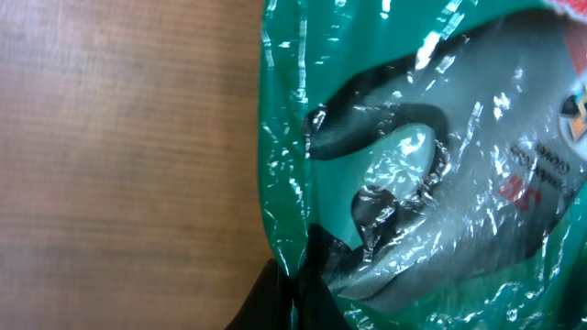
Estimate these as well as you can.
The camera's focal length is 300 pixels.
Input: Which of pixel column 526, row 219 and pixel column 113, row 170 is the camera farther from?
Output: pixel column 526, row 219
Input: distance from camera to pixel column 153, row 161?
Output: 0.085 metres
Input: What depth does the camera see pixel column 365, row 167 at?
Output: 0.097 metres
Input: Estimate depth: pixel column 310, row 204.
Output: 0.093 metres
Input: Distance of pixel column 310, row 204 relative to pixel column 365, row 167?
Output: 0.022 metres
Input: depth from camera for pixel column 34, row 36
Output: 0.074 metres
Input: Does pixel column 315, row 158 fall at a range of less than 0.15 metres from the camera?
Output: yep
